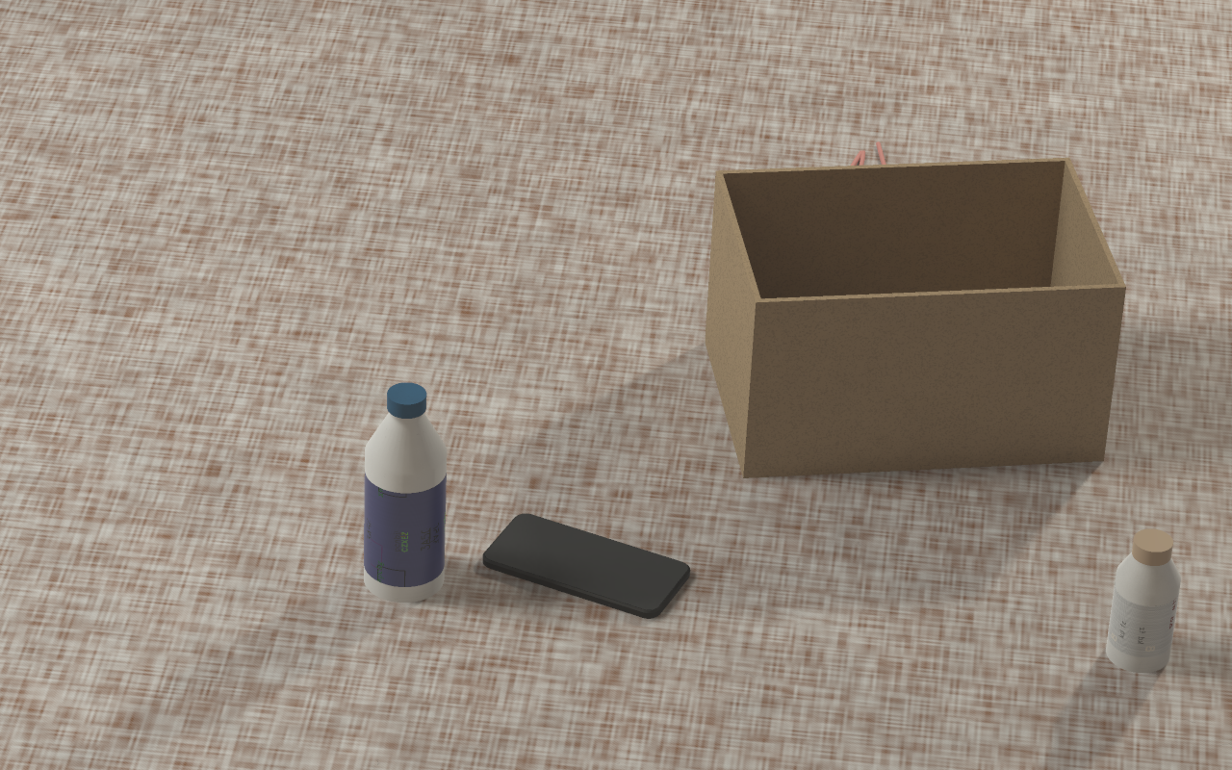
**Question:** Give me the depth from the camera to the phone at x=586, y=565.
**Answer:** It's about 3.33 m away.

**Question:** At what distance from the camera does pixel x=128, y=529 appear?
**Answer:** It's 3.36 m away.

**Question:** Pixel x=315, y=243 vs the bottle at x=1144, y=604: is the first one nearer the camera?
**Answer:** Nope

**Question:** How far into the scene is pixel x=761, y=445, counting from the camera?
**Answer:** I'd say 3.43 m.

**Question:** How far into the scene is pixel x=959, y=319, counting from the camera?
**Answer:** 3.39 m from the camera.

